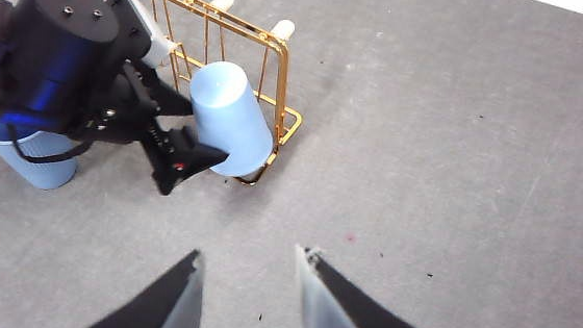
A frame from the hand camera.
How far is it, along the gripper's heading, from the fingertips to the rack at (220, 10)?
~328 mm

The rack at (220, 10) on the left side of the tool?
Yes

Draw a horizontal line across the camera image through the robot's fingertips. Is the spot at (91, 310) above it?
No

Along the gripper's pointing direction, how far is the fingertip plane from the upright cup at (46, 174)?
~360 mm

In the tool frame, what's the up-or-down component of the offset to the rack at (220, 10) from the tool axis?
Up: 53 mm

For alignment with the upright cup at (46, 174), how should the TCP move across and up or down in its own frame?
Left: 229 mm / down: 117 mm

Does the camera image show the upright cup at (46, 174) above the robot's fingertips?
Yes

